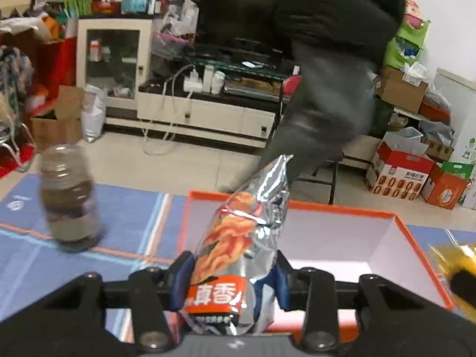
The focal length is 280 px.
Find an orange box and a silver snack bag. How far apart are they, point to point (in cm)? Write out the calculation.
Orange box: at (443, 188), depth ≈ 142.2 cm
Silver snack bag: at (230, 296), depth ≈ 10.9 cm
Offset across the image ≈ 126.6 cm
Depth offset = 142.2 − 10.9 = 131.3 cm
Straight-line distance = √(offset across the image² + depth offset²) = √(126.6² + 131.3²) = 182.4 cm
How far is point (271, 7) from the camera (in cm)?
141.1
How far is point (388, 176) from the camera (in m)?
1.406
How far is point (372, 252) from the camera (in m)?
0.384
